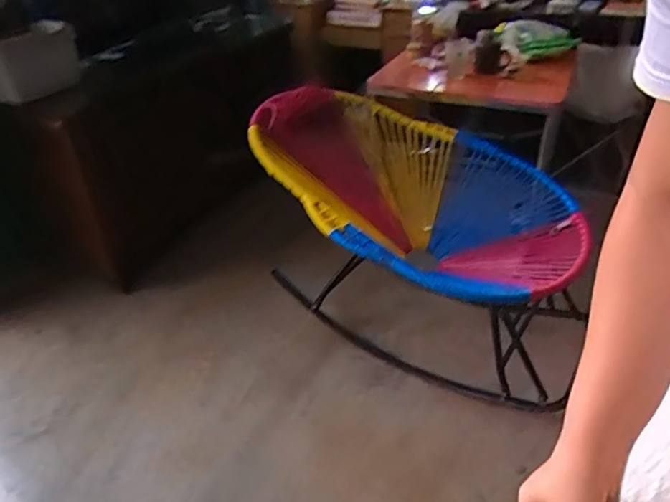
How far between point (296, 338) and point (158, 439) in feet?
1.69

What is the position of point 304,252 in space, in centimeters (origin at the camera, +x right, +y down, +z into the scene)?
(-11.5, 0.4, 199.5)

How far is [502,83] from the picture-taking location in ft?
6.42

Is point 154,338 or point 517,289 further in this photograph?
point 154,338

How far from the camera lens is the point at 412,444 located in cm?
137.4

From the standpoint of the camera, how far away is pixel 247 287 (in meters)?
2.04

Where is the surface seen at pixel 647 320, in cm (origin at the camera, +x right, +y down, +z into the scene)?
(24.6, 5.5, 41.5)

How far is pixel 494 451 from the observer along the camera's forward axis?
1.32m

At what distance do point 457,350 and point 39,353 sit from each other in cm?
136.1

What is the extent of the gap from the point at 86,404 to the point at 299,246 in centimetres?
90.2

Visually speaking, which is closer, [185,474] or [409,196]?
[185,474]

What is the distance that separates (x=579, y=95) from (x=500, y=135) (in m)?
0.43

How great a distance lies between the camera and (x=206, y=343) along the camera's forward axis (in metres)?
1.73

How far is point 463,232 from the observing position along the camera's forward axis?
5.321ft

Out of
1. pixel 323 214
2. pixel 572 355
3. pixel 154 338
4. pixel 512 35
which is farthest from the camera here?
pixel 512 35

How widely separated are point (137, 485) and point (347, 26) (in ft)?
7.11

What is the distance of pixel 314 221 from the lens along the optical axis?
1.28 metres

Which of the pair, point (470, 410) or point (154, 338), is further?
point (154, 338)

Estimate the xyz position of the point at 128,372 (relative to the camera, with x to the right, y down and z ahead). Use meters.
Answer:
(-0.619, 0.365, 1.582)

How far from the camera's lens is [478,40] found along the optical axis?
193.6 cm

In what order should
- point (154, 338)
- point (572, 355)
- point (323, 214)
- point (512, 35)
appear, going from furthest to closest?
point (512, 35)
point (154, 338)
point (572, 355)
point (323, 214)

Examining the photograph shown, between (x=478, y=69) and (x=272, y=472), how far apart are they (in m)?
1.52

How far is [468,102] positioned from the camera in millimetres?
1953
